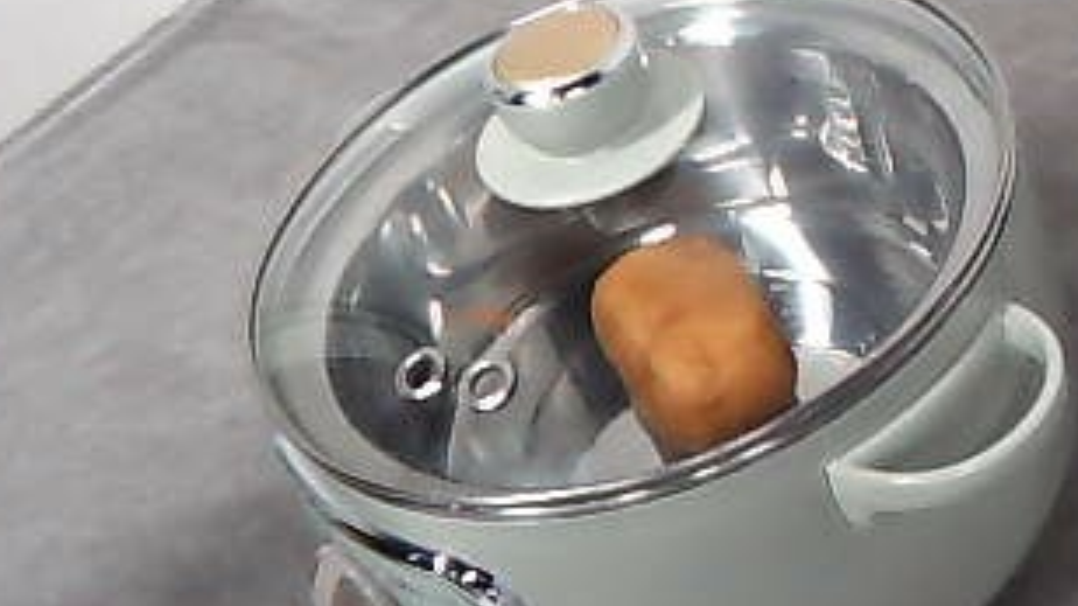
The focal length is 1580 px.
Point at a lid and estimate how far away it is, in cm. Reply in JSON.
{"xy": [792, 113], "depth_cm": 54.1}
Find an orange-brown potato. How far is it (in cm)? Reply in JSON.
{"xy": [691, 341], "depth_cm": 48.9}
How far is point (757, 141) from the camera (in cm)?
54.9
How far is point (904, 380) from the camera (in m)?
0.410
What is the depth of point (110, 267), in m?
0.782
